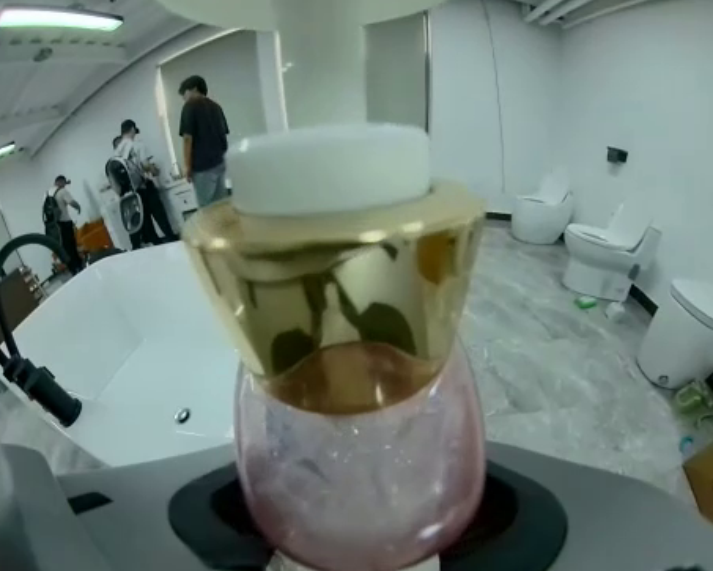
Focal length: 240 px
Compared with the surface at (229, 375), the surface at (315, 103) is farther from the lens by 6 feet.
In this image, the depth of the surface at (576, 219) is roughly 6 feet.
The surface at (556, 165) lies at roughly 7 feet from the camera.
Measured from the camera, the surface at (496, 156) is 8 feet away.
